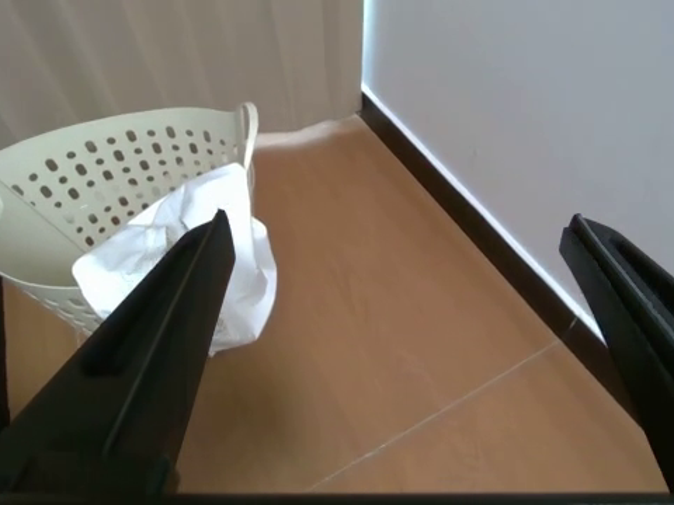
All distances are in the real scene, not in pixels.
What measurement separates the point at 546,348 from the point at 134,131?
0.875m

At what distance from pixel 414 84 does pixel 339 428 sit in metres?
0.743

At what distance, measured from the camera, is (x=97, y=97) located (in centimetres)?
96.6

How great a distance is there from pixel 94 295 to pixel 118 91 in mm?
579

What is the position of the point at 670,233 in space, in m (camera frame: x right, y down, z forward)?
(0.456, -0.026, 0.592)

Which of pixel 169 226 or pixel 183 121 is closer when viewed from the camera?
pixel 169 226

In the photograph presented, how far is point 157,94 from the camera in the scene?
101.8cm

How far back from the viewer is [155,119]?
0.839 metres

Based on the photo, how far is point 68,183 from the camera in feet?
2.767

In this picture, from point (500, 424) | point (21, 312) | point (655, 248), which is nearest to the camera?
point (655, 248)

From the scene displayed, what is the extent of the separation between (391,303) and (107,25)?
75.9 centimetres

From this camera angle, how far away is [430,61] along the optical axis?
941mm

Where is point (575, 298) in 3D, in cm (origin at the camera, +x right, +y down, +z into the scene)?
(43.0, 8.2, 79.7)

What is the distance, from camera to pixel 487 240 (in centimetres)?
97.4

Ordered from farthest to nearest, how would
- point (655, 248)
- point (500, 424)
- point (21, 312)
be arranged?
point (21, 312), point (500, 424), point (655, 248)

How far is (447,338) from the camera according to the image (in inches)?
34.93

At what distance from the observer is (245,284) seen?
65.0 cm

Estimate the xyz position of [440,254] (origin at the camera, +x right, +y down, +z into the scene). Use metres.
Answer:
(0.233, 0.005, 1.015)

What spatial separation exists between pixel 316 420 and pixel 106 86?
77.8 centimetres

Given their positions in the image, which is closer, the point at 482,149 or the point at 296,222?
the point at 482,149

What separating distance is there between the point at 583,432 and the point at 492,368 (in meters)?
0.185

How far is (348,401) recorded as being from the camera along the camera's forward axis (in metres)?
0.820

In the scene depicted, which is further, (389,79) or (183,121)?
(389,79)
